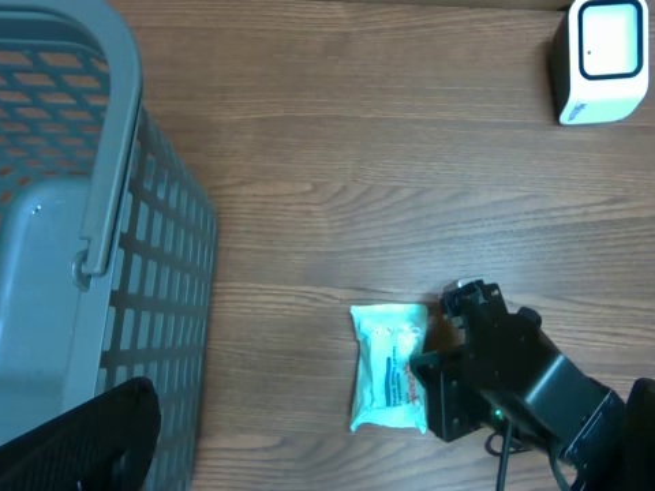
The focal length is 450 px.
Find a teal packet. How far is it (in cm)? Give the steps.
Location: (389, 325)
Edges: (389, 304), (389, 426)
Span in pixels = 426 - 304 = 122 px
True span ≈ 12.5 cm
Depth = focal length · true span / span in pixels = 450 · 12.5 / 122 = 46.1 cm
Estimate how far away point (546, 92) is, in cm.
55.4
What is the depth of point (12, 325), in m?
0.473
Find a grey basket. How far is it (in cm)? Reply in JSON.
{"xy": [98, 191], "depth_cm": 22.8}
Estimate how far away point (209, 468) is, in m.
0.460
